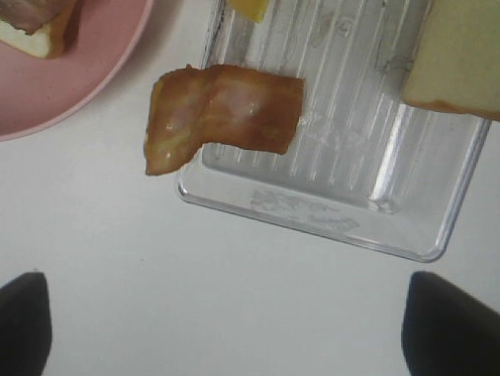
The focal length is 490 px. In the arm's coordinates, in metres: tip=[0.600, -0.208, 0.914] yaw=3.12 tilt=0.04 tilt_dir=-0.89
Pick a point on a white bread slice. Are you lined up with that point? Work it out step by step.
White bread slice: at (478, 63)
Going straight down, the gripper lands at: (228, 141)
Error right in the image ≈ 0.100 m
Error up in the image ≈ 0.048 m
Image right, in the arm's axes = (cos(yaw), sin(yaw)) = (cos(3.12), sin(3.12)) = (-1.000, 0.022)
Image up, in the arm's axes = (-sin(yaw), cos(yaw)) = (-0.022, -1.000)
Move = error right · image right + error up · image up = 0.100 · (-1.000, 0.022) + 0.048 · (-0.022, -1.000) = (-0.101, -0.046) m
Goal = tip + move = (0.600, -0.208) + (-0.101, -0.046) = (0.499, -0.254) m
Distance to move = √((-0.101)² + (-0.046)²) = 0.111 m
Lined up (within 0.02 m)? 0.111 ≥ 0.02, so no
